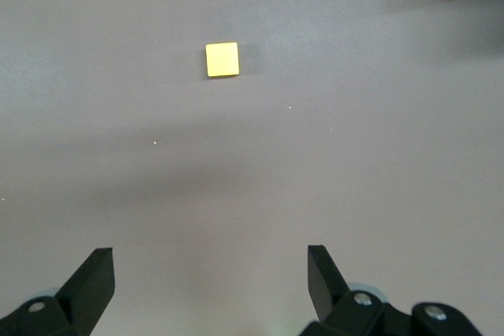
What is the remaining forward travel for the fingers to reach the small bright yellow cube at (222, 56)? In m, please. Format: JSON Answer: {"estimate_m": 0.372}
